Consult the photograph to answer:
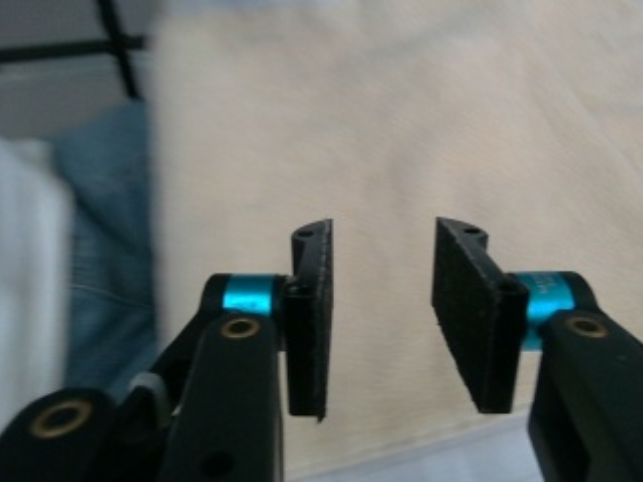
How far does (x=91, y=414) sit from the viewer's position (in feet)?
0.181

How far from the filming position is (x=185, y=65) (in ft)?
1.072

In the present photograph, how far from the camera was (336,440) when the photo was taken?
0.186m

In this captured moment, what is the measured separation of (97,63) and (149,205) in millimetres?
1237

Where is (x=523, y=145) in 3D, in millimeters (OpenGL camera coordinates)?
(134, 63, -283)

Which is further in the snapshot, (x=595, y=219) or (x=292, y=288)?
(x=595, y=219)

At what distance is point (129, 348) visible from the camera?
1.000 ft

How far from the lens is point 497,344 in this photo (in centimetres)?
7.5

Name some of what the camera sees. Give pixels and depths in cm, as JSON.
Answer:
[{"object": "towel", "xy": [477, 121], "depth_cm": 29.4}]

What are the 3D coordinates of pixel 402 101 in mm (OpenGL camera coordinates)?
(58, 99, -306)

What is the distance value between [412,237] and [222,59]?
205 mm

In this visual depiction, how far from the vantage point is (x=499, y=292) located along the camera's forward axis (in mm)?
75

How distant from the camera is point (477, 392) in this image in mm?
82

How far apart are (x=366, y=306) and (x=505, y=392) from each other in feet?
0.468

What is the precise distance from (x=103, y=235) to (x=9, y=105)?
123.6 cm

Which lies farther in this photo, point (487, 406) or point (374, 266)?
point (374, 266)

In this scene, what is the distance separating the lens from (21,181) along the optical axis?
0.311 m

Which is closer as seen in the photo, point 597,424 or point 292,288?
point 597,424
